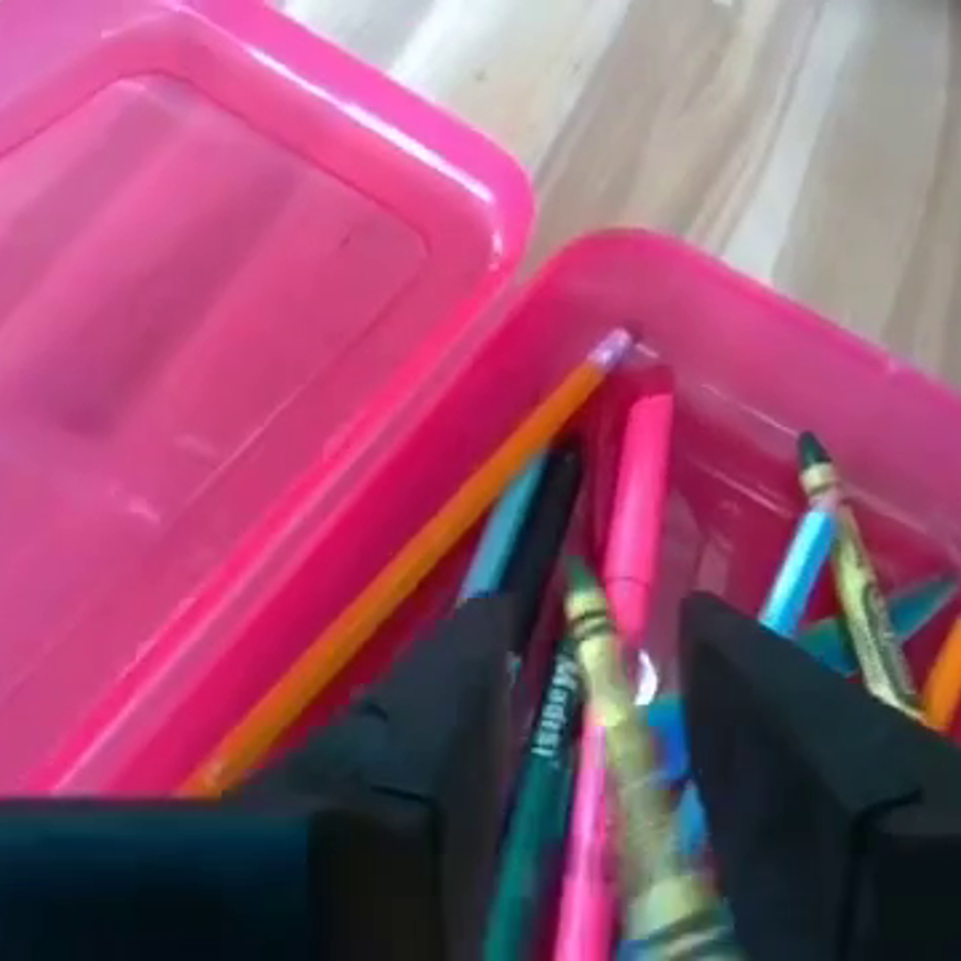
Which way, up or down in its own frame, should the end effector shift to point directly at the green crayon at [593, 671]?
Move the gripper down.

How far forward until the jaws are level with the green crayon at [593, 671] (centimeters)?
5.5 centimeters ahead.

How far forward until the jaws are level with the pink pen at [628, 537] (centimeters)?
8.0 centimeters ahead.

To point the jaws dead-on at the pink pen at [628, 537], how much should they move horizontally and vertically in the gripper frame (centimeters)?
Go 1.2 centimeters right and 2.0 centimeters down.

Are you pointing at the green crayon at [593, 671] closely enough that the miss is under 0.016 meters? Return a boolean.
false

